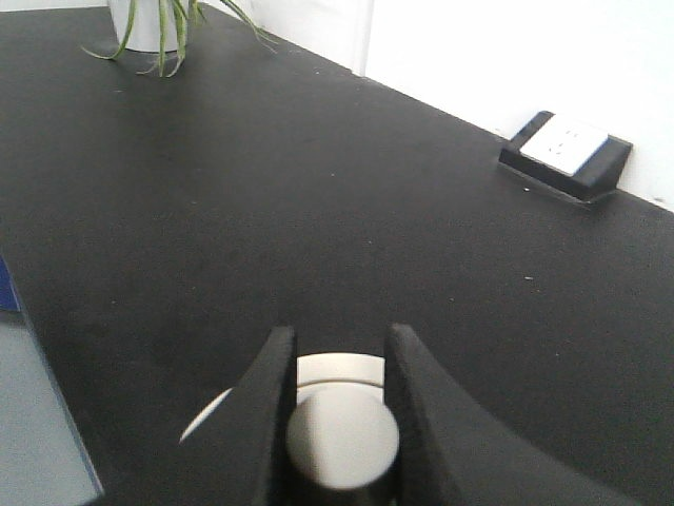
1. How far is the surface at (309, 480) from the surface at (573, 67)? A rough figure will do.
82 cm
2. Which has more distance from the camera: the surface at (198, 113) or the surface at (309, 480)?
the surface at (198, 113)
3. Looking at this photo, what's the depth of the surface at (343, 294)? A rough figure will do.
52 cm
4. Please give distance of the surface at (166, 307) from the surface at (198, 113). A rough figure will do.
48 cm
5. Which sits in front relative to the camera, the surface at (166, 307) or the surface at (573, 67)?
the surface at (166, 307)
